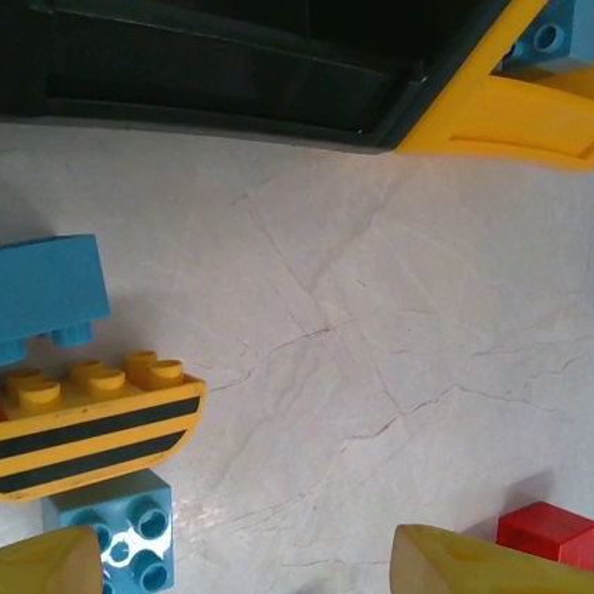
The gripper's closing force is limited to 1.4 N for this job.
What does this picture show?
Colourful toy building bricks and a black and yellow object lie on a pale, marble-patterned surface, with two yellowish gripper fingers at the bottom edge.

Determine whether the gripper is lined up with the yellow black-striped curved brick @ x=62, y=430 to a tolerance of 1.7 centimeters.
No

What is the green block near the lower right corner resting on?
The block near the lower right corner is red, not green, and it rests on the pale marble-patterned surface.

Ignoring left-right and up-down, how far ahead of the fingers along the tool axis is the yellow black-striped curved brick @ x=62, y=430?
Approximately 3.7 centimeters

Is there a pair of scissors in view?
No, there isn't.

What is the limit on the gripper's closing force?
1.4 N

